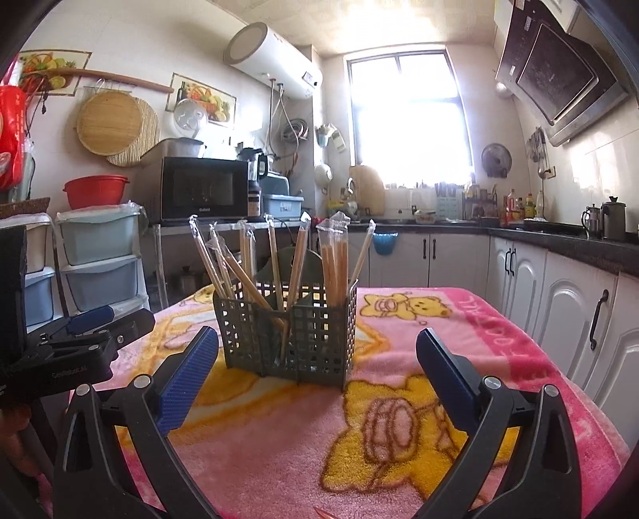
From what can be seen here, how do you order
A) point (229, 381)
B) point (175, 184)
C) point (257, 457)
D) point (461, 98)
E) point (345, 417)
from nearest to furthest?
point (257, 457) → point (345, 417) → point (229, 381) → point (175, 184) → point (461, 98)

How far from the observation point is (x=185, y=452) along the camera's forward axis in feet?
0.50

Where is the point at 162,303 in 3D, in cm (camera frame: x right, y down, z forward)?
(-58.2, 15.2, 78.5)

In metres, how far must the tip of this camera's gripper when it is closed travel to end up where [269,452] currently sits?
0.15

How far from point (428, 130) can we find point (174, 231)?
87.10 inches

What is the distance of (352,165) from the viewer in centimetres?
214.4

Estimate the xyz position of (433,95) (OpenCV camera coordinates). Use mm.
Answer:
(1137, -1639, 1790)

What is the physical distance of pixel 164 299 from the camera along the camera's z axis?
2.595 feet

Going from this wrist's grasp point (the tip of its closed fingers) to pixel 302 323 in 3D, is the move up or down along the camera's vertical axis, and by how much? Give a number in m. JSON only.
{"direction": "down", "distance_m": 0.031}

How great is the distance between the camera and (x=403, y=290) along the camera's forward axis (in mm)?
661

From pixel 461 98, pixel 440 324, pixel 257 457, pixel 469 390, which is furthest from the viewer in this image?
pixel 461 98

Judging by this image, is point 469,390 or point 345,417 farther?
point 345,417

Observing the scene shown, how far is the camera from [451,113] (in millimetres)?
1745

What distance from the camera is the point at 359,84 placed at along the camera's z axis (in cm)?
210.2

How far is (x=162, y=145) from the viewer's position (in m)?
0.79

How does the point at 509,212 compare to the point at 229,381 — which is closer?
the point at 229,381

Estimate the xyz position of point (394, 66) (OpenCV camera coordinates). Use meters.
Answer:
(0.832, -2.098, 1.902)

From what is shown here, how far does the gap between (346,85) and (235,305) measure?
2.63 m

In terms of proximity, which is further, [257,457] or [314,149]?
[314,149]

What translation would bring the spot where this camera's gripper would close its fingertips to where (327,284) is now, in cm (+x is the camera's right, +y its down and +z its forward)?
(0.9, -1.5, 10.9)

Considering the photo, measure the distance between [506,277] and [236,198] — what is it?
4.428 feet

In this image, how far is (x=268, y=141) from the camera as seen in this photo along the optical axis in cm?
185.3

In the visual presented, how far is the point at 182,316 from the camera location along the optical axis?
50.7 cm

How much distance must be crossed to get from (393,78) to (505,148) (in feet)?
4.41

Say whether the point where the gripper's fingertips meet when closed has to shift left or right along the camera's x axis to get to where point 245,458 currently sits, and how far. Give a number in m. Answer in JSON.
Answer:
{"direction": "left", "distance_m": 0.064}

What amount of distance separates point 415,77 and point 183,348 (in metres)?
2.81

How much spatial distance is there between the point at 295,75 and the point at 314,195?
1068mm
